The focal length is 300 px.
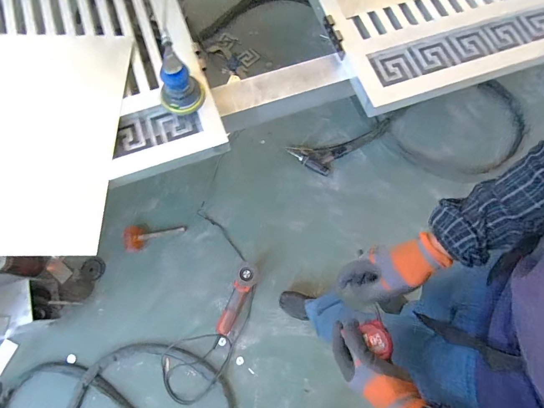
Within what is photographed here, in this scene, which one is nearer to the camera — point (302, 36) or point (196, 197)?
point (196, 197)

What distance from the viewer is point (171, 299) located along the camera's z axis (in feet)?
3.907

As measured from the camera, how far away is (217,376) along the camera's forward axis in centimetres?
110.8

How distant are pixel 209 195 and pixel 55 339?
0.787 meters

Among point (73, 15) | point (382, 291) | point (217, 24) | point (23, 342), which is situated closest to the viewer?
point (382, 291)

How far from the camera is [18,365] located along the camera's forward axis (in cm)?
112.1

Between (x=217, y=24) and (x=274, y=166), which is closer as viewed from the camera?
(x=274, y=166)

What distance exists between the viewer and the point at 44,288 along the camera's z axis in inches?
44.96

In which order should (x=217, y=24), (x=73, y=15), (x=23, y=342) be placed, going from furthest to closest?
(x=217, y=24) > (x=23, y=342) > (x=73, y=15)

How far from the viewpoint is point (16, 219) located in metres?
0.726

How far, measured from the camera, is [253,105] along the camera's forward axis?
86.2 centimetres

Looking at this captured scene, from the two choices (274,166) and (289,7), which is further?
(289,7)

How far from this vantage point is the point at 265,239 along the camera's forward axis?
1262mm

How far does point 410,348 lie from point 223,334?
0.740m

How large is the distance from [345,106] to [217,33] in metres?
0.768

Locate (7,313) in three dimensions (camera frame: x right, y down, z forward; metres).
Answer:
(-0.879, 0.364, 1.006)

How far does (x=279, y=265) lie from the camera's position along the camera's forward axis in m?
1.246

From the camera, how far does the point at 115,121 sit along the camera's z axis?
79.7 cm

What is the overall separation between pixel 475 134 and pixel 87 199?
161.1 centimetres

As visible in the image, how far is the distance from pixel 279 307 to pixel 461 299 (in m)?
0.772

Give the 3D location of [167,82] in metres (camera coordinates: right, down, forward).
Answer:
(-0.254, -0.295, 0.735)

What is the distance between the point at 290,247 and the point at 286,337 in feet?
1.137

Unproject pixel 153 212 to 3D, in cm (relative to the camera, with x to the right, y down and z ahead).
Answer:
(-49.6, 3.4, 126.5)
